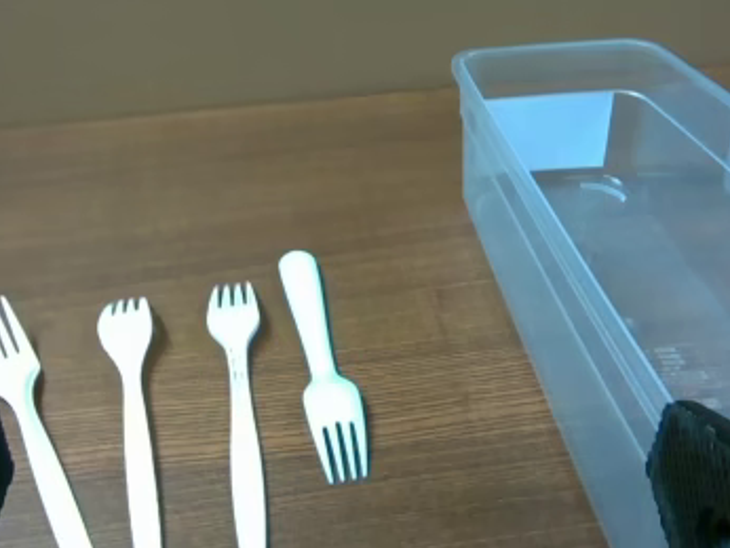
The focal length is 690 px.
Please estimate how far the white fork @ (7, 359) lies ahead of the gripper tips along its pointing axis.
roughly 211mm

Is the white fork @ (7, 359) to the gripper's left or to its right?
left

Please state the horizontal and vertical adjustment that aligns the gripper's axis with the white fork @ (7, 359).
left by 171mm; down by 163mm

